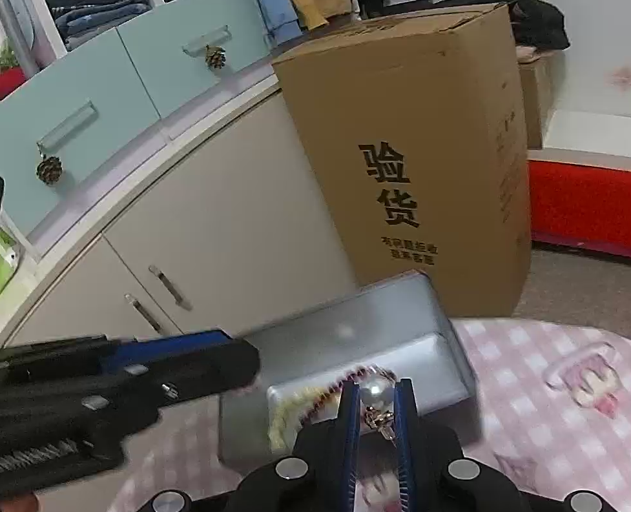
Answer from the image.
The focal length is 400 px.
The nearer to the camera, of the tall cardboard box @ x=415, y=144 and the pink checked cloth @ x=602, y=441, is the pink checked cloth.
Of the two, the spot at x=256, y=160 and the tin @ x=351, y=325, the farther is the spot at x=256, y=160.
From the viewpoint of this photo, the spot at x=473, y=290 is 93.9 cm away.
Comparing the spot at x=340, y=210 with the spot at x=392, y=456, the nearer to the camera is the spot at x=392, y=456.
